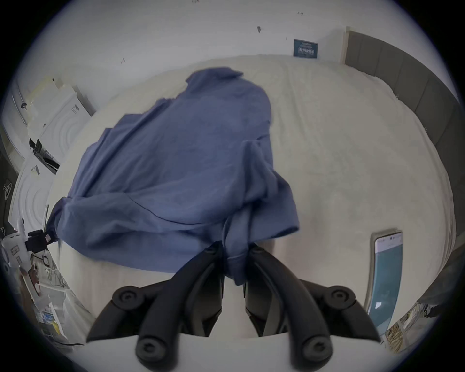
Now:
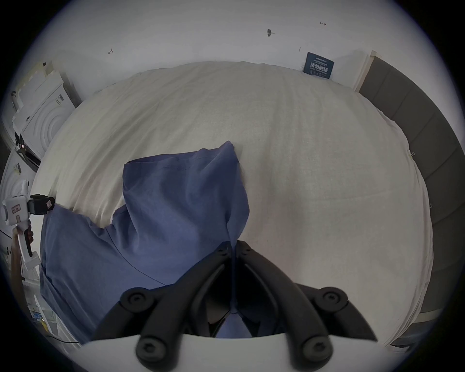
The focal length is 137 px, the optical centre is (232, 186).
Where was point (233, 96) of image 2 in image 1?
[243, 69]
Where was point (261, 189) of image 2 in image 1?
[275, 96]
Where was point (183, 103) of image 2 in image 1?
hidden
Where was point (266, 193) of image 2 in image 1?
[278, 97]
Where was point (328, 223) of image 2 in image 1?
[326, 109]
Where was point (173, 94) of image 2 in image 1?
hidden
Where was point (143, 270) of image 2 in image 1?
[196, 145]
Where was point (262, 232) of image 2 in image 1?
[282, 110]
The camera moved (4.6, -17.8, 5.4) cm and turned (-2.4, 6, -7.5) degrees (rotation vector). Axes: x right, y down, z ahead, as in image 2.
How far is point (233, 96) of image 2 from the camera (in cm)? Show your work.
Match in image 1: (243, 69)
Lens distortion: too large to triangulate
Depth by eye ≈ 27.5 cm
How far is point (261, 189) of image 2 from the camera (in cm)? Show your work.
Match in image 1: (275, 96)
Lens distortion: too large to triangulate
Depth by eye ≈ 17.1 cm
